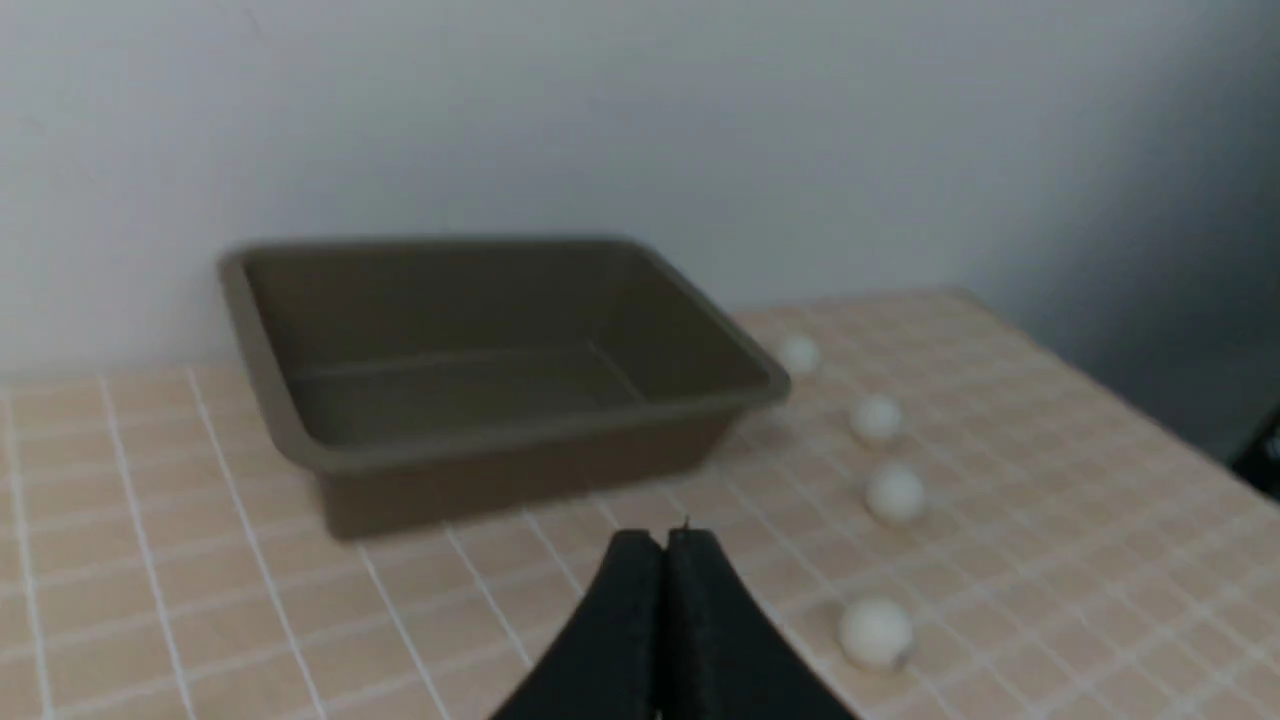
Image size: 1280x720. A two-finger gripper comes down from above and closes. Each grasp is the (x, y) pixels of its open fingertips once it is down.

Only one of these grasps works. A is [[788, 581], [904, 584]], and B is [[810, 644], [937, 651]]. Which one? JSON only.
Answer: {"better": "B", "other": "misses"}

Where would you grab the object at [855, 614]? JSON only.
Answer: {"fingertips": [[828, 635], [914, 642]]}

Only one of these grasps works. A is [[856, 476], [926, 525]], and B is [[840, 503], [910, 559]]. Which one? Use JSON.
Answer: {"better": "A", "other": "misses"}

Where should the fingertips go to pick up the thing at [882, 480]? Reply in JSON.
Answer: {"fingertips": [[854, 478], [934, 519]]}

